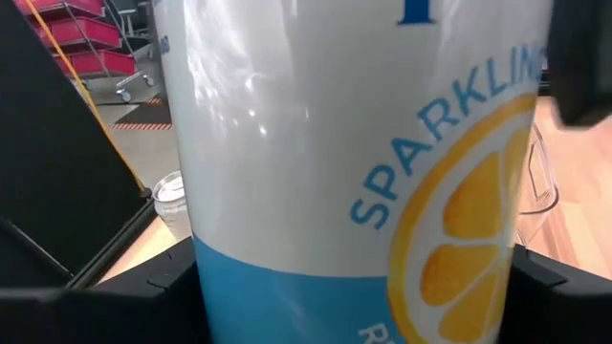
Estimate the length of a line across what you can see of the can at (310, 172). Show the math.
True size ≈ 6.4 cm
Edge pixels: (183, 172), (519, 172)
Size in the image = 519 − 183 = 336 px
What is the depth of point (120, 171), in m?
1.798
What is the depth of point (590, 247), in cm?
33.3
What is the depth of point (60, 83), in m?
1.514
